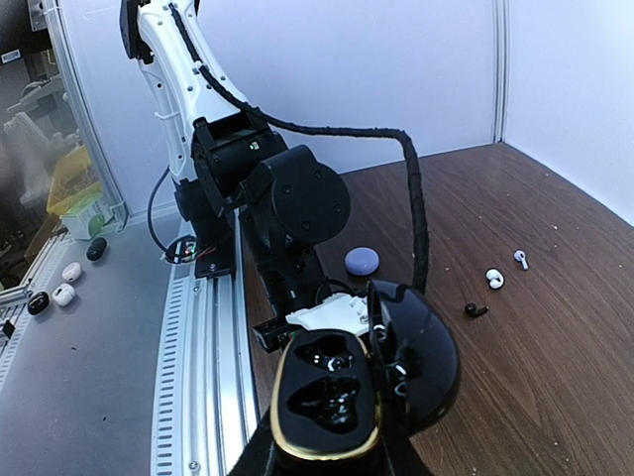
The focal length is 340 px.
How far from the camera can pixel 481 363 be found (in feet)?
1.081

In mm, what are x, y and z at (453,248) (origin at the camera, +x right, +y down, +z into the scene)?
(203, 19, 492)

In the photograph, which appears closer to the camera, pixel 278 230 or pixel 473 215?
pixel 278 230

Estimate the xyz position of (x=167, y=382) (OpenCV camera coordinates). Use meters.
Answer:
(-0.190, 0.181, 0.359)

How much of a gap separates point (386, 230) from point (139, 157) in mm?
557

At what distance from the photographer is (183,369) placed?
1.229 feet

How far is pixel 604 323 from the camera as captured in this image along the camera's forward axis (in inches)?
12.65

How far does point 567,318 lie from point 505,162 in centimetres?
47.3

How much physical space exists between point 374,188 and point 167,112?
422 mm

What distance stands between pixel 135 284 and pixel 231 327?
0.232 m

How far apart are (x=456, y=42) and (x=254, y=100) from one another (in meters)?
0.505

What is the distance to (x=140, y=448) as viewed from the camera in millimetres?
285

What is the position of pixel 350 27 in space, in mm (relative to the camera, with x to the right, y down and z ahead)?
(61, -443, 621)

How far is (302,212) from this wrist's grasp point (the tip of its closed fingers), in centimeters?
14.5

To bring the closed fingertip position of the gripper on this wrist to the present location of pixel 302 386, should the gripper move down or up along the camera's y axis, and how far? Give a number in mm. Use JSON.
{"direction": "up", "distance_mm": 18}

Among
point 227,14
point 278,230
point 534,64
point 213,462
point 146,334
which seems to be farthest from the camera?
point 534,64

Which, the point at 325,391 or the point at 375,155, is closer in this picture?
the point at 325,391

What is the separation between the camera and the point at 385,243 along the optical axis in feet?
1.725

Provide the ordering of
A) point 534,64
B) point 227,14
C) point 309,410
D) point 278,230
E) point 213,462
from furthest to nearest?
point 534,64
point 227,14
point 213,462
point 278,230
point 309,410

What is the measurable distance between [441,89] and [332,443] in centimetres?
84.3

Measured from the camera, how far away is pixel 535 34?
0.580m

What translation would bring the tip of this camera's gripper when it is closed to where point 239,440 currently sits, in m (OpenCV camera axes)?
(-0.086, 0.156, 0.203)

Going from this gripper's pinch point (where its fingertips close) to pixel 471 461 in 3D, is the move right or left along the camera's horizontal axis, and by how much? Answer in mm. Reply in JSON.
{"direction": "right", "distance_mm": 138}

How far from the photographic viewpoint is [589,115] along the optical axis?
0.516 m

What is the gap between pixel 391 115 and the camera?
0.755 meters

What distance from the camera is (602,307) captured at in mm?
342

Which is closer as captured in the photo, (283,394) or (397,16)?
(283,394)
